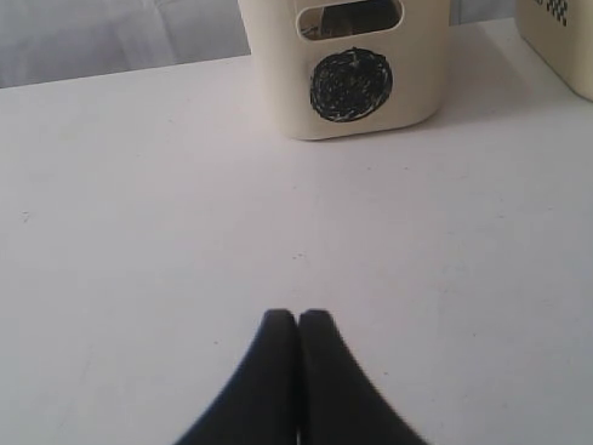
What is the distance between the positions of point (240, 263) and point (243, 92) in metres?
0.275

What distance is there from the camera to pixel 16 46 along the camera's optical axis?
0.760 metres

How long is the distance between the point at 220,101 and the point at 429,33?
9.49 inches

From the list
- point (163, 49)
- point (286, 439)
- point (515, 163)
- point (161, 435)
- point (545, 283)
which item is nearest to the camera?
point (286, 439)

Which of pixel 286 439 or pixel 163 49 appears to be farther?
pixel 163 49

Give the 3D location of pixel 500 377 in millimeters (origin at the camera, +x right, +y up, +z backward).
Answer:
(100, -76, -301)

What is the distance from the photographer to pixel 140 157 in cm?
53.8

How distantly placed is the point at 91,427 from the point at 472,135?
0.352m

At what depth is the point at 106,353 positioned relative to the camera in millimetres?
348

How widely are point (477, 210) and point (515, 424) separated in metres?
0.166

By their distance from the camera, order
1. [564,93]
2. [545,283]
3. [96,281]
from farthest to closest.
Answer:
[564,93] > [96,281] > [545,283]

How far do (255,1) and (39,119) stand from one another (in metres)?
0.325

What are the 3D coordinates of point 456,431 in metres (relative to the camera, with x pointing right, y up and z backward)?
(0.073, -0.095, -0.281)

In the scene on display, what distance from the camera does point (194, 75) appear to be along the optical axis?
673 mm

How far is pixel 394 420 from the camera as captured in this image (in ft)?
0.264

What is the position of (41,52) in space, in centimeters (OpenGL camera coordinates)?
(-33.0, 22.0, -76.5)

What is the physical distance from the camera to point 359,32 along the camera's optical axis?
450 mm

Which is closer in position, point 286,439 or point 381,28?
point 286,439

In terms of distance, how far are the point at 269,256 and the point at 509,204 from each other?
0.549ft

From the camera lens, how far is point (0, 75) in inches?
30.85

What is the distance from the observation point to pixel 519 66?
1.894ft

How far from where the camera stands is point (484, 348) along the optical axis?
1.038 ft
